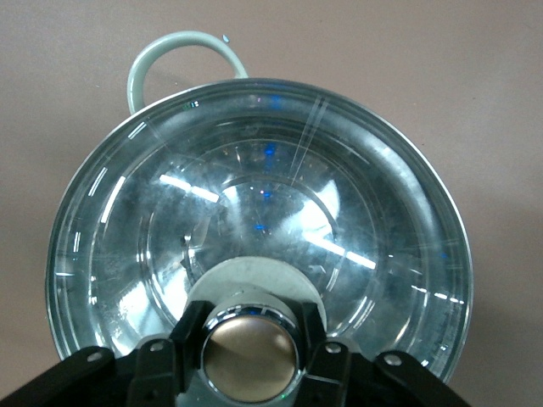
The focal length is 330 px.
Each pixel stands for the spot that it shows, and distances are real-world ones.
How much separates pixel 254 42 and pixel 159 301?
0.236 meters

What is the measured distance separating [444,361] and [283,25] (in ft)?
0.951

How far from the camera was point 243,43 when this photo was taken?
298mm

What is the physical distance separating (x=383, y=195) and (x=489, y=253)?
0.189m

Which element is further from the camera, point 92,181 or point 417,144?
point 417,144

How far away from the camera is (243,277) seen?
151mm

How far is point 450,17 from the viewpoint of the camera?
0.969ft

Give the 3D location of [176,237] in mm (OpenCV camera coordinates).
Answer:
(-76, 24, 257)

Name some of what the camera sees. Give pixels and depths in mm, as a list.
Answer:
- knob [252, 360]: 127 mm

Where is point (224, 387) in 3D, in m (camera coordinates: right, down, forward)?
(-0.019, 0.070, 0.128)

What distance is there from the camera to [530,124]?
1.009ft

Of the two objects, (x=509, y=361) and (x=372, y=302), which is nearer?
(x=372, y=302)

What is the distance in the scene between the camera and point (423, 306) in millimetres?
206

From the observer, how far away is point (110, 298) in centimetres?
21.2

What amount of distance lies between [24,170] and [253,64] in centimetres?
24.0

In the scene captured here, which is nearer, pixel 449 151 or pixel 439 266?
pixel 439 266

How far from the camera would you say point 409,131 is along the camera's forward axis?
30.8 cm

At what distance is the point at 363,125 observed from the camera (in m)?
0.177
